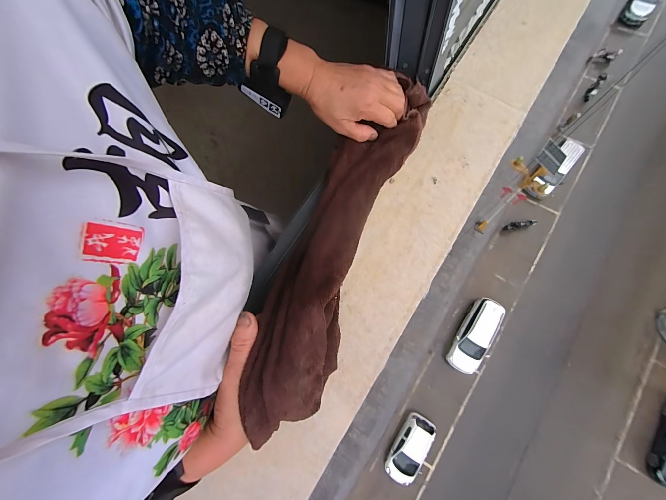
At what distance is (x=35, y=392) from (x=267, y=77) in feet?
1.31

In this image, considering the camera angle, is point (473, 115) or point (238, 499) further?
point (473, 115)

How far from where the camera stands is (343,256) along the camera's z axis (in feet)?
1.13

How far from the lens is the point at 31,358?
14.5 cm

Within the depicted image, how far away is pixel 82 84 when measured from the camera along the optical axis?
0.17 m

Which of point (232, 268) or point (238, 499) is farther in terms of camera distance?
point (238, 499)

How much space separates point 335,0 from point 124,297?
257.1 cm

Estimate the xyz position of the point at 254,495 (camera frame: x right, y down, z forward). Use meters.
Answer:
(-0.088, 0.275, 0.317)

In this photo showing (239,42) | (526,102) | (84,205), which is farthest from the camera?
(526,102)

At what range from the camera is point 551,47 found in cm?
44.4

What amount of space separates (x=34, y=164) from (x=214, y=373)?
0.19 metres

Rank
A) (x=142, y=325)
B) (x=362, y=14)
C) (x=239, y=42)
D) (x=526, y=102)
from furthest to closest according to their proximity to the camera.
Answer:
(x=362, y=14), (x=526, y=102), (x=239, y=42), (x=142, y=325)

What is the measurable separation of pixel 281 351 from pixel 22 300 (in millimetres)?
178

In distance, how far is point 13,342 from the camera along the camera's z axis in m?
0.14

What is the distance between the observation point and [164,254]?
205 mm

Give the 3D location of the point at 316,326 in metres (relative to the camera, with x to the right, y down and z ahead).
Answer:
(-0.016, 0.074, 0.276)

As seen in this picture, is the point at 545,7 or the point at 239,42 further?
the point at 545,7

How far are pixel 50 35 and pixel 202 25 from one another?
0.19 meters

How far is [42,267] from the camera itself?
14.8 cm

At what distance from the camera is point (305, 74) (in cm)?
35.4

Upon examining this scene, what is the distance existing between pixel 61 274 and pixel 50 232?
2.3 centimetres

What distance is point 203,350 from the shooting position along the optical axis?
22.8 centimetres

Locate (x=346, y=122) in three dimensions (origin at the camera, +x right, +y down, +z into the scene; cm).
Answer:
(1.8, -17.1, 38.0)
